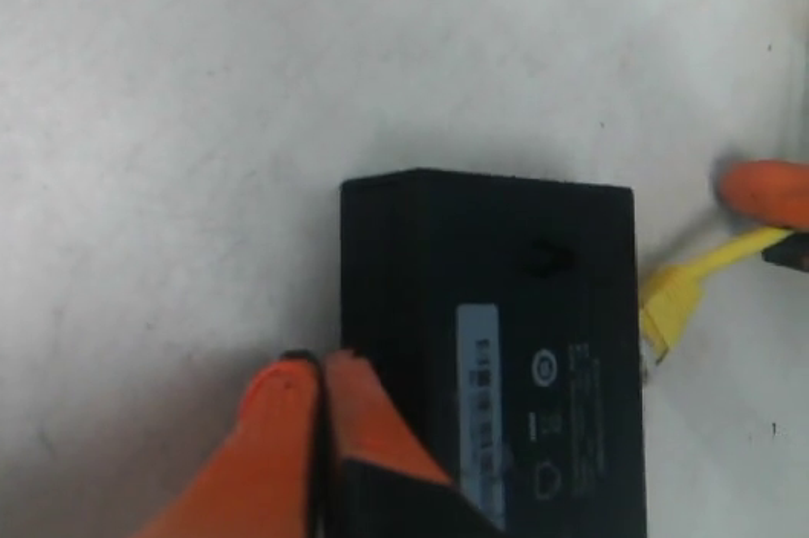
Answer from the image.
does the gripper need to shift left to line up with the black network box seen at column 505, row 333 no
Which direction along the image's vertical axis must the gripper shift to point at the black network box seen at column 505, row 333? up
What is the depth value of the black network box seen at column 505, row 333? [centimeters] 11.3cm
